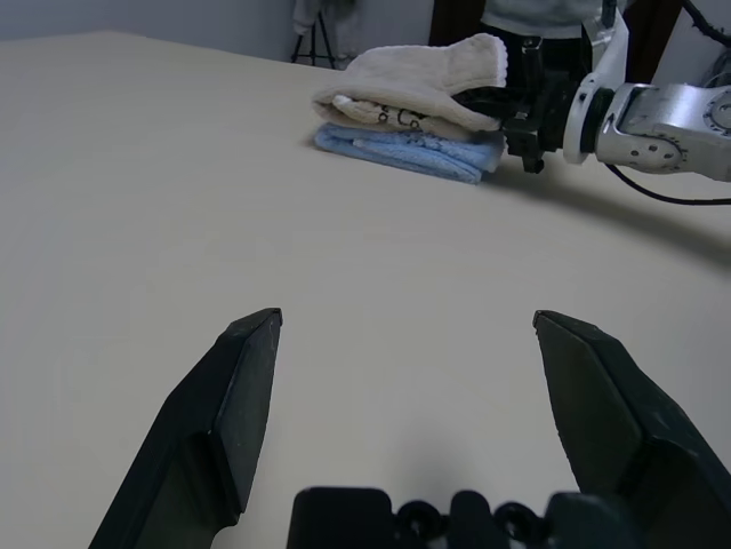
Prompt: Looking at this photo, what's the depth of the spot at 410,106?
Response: Looks like 46.3 cm.

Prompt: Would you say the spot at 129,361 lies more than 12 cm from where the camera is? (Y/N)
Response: Y

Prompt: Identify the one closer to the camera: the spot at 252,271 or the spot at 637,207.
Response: The closer one is the spot at 252,271.

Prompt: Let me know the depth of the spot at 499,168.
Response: I'd estimate 51.8 cm.

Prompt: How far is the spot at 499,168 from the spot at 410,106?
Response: Close to 13.2 cm.

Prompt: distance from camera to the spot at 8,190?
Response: Approximately 41.9 cm.

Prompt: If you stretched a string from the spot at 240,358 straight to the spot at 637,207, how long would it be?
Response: roughly 48.5 cm

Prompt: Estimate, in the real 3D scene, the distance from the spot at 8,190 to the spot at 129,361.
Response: roughly 29.3 cm

